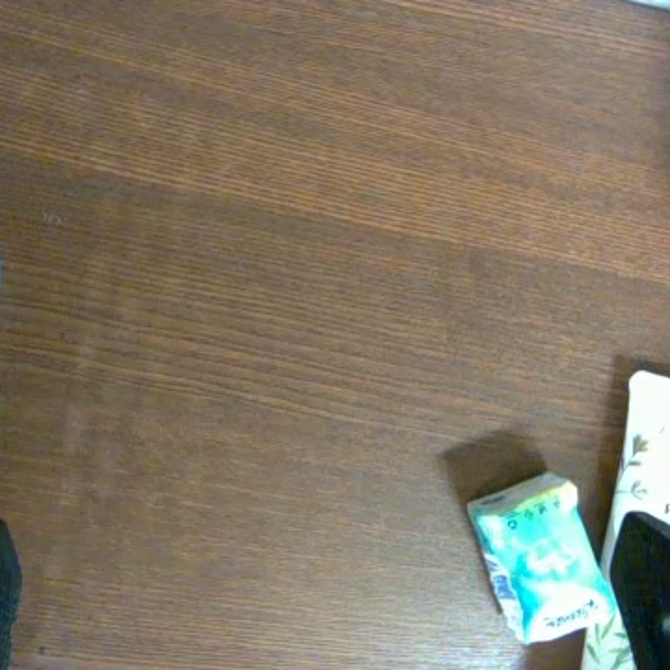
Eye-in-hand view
For the TCP to reach the green packet at x=551, y=589, what translation is needed in the TCP frame (meters)? Format: JSON Use signs: + is right and up and forward. Answer: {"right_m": 0.115, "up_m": -0.170, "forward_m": 0.141}
